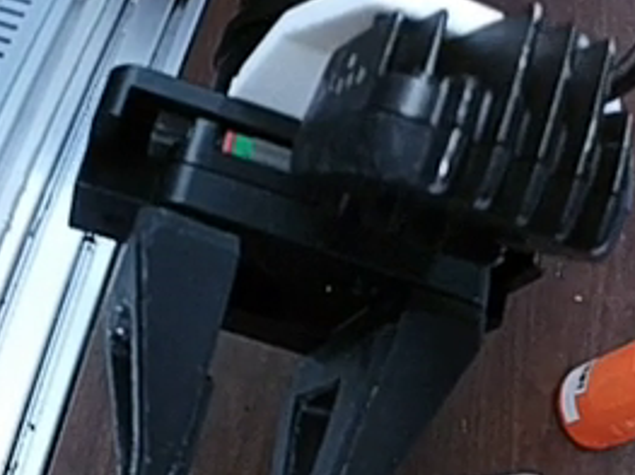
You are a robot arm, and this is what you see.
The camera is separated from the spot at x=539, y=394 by 48.4 centimeters.
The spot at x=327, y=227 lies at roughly 15.7 centimeters from the camera.
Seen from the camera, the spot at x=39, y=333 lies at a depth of 39.4 centimeters.
